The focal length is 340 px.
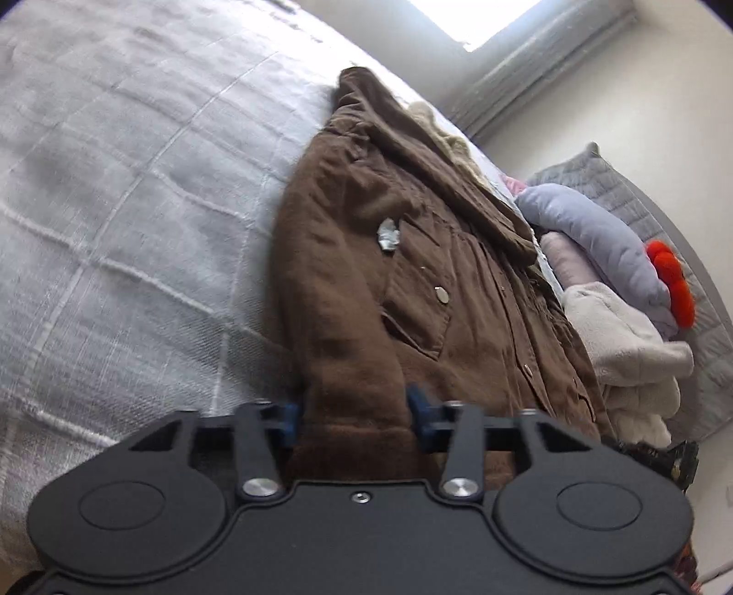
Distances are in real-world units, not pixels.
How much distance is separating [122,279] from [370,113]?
1.235 ft

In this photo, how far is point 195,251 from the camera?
149 millimetres

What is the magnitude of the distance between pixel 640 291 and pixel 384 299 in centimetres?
95.4

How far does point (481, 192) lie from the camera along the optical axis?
63.7 cm

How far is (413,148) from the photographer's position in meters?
0.45

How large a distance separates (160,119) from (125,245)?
11.6 cm

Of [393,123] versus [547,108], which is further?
[547,108]

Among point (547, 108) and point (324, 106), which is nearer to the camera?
point (324, 106)

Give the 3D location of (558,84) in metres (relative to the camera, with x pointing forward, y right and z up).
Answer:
(2.003, 1.643, 1.866)

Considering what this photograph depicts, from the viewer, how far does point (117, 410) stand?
0.09 m

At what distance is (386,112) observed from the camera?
1.518ft

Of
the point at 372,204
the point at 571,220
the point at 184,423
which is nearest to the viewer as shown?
the point at 184,423

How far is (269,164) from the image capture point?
0.761 ft

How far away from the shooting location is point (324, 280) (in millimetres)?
162

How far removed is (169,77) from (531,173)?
2.40m

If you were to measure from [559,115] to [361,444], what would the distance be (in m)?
2.82

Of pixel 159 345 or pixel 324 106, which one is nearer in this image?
pixel 159 345

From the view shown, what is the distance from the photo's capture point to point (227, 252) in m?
0.16

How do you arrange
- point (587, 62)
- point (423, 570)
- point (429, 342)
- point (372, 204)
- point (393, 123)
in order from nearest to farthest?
1. point (423, 570)
2. point (429, 342)
3. point (372, 204)
4. point (393, 123)
5. point (587, 62)

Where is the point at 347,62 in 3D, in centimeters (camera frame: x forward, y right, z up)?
(74.6, -3.5, 67.1)

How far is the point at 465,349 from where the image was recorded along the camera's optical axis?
0.24m

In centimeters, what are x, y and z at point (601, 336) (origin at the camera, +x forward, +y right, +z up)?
(55.5, 48.2, -5.3)

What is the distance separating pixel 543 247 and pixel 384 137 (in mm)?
958
